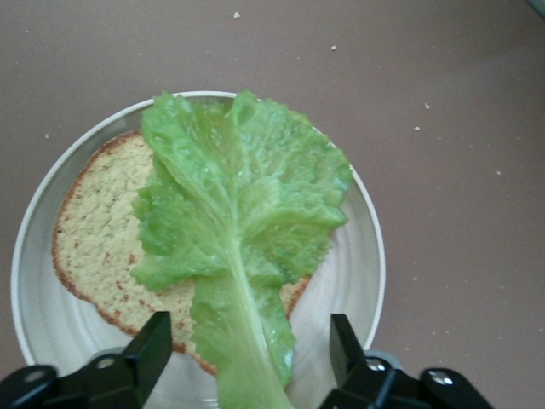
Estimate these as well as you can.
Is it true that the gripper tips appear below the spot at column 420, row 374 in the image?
No.
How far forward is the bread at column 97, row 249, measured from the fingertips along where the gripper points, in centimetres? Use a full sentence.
Moving straight along its axis, the tool tip reaches the level of the bread at column 97, row 249 after 1.8 centimetres.
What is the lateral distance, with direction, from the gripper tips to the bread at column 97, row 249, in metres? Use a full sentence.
The side offset from the fingertips to the bread at column 97, row 249 works out to 0.084 metres left.
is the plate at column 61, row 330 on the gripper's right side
no
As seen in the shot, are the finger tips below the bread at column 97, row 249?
Yes.
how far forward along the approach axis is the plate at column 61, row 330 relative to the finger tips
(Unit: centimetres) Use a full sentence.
In the gripper's forward direction, the gap from the tips to the plate at column 61, row 330 measures 1.8 centimetres.
